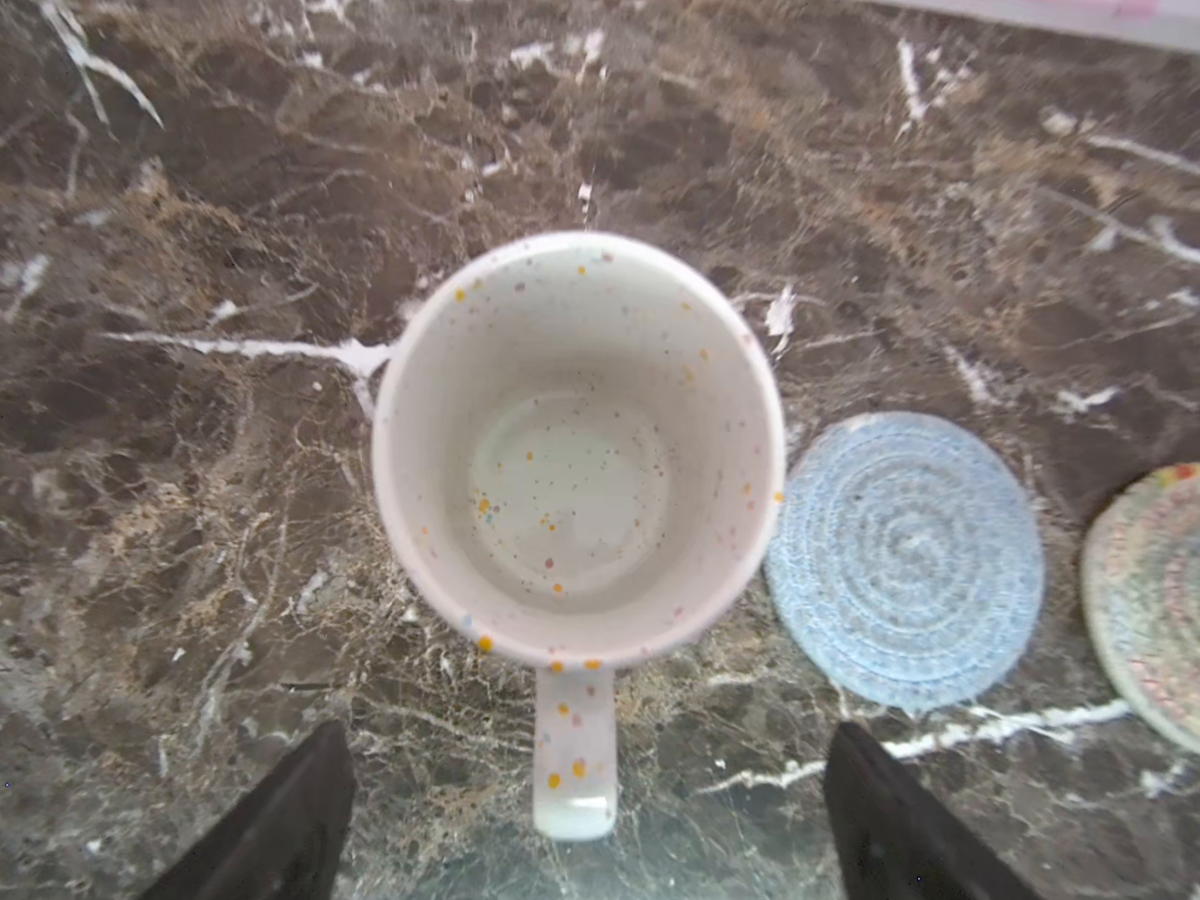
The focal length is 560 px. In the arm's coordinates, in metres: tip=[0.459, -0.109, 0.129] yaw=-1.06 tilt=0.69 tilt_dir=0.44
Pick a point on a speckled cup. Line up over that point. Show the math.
Speckled cup: pixel (568, 333)
Where the gripper would land: (571, 717)
Error right in the picture ≈ -0.001 m
Error up in the picture ≈ 0.091 m
Picture right, in the arm's axes = (cos(yaw), sin(yaw)) = (cos(-1.06), sin(-1.06)) = (0.489, -0.872)
Picture up, in the arm's axes = (-sin(yaw), cos(yaw)) = (0.872, 0.489)
Move = error right * picture right + error up * picture up = -0.001 * (0.489, -0.872) + 0.091 * (0.872, 0.489) = (0.079, 0.045) m
Target = tip + move = (0.459, -0.109) + (0.079, 0.045) = (0.538, -0.064) m
Length of the move = sqrt(0.079^2 + 0.045^2) = 0.091 m
Already lined up (within 0.02 m)? 0.091 >= 0.02, so no
